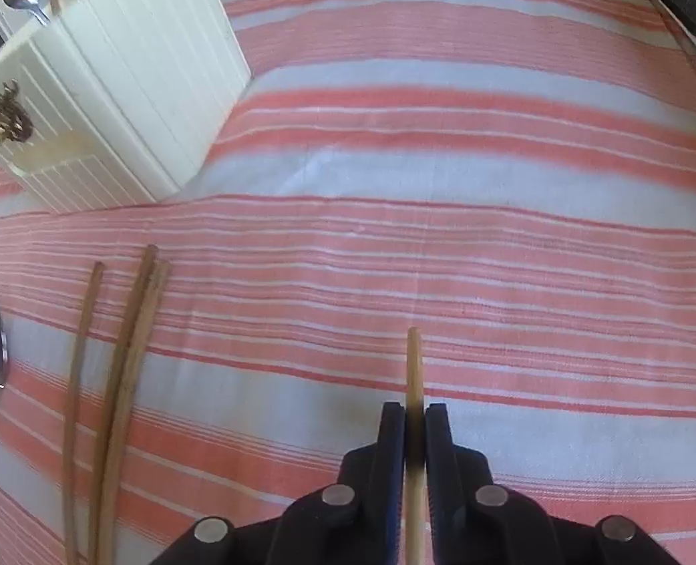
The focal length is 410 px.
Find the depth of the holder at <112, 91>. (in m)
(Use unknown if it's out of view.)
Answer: Around 0.150 m.
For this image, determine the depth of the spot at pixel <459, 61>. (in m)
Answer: Around 0.212 m.
